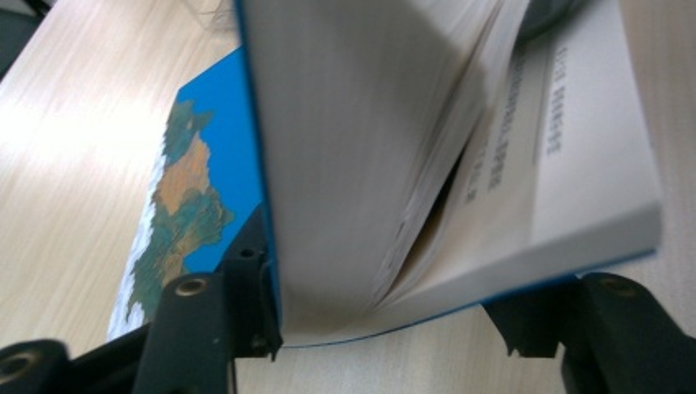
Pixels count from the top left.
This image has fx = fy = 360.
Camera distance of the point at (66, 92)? About 0.334 m
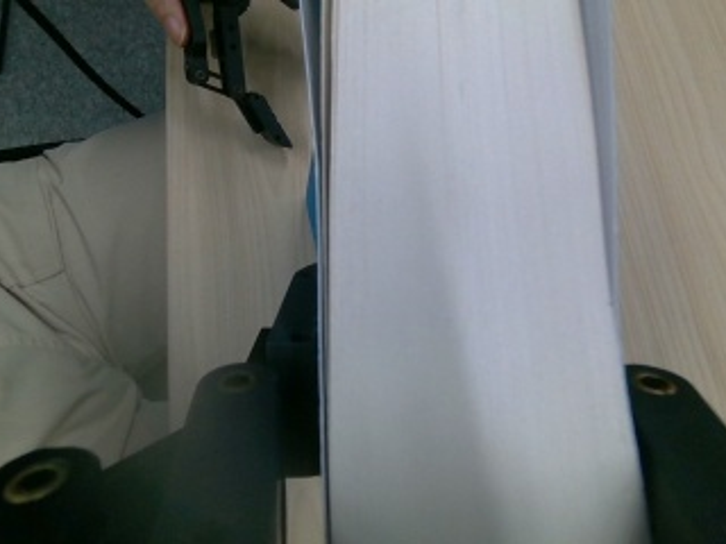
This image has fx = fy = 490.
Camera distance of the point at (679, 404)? About 0.071 m
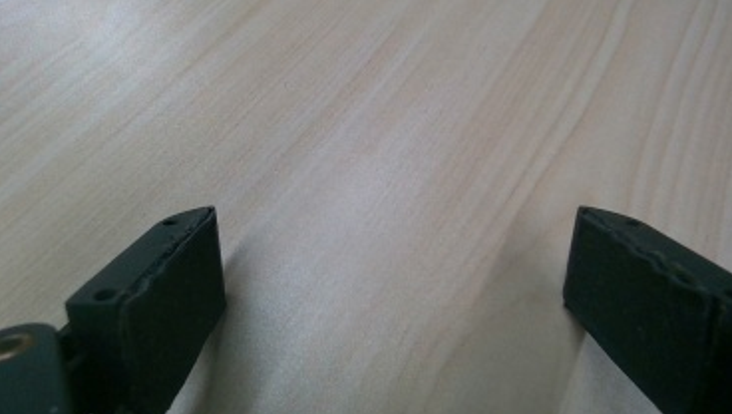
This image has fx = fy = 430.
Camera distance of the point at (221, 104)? About 0.133 m
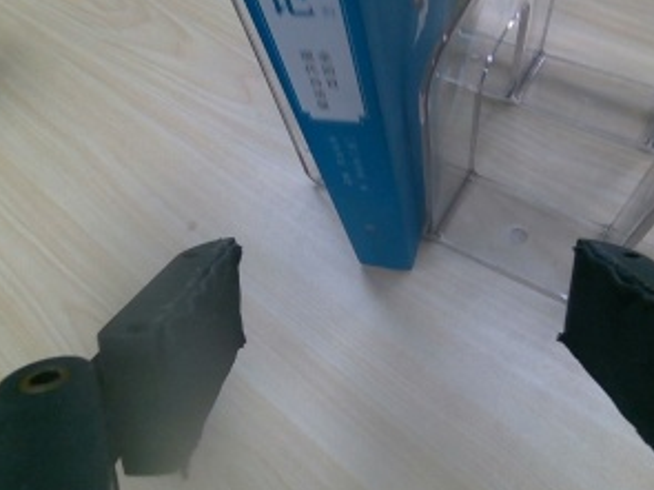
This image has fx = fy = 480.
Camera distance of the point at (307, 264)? About 0.264 m
